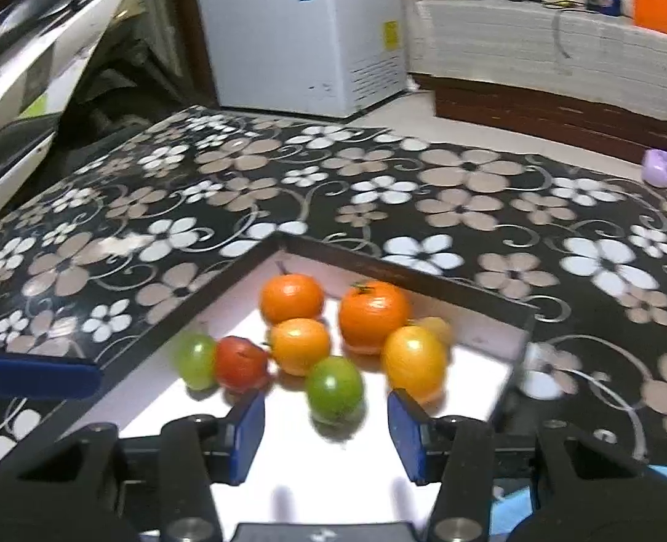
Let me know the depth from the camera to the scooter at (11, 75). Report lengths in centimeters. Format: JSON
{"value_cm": 81.4}
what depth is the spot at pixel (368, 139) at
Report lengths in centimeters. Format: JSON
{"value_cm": 51.9}
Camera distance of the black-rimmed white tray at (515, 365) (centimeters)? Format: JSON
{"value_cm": 19.2}
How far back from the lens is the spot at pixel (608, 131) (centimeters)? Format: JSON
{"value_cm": 137.8}
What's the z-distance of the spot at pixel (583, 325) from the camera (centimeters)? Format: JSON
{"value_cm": 25.6}
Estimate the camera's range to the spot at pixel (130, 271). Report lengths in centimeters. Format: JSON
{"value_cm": 36.2}
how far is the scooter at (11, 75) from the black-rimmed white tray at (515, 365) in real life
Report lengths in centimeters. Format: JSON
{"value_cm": 116.6}
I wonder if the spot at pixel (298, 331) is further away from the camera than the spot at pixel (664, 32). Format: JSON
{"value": false}
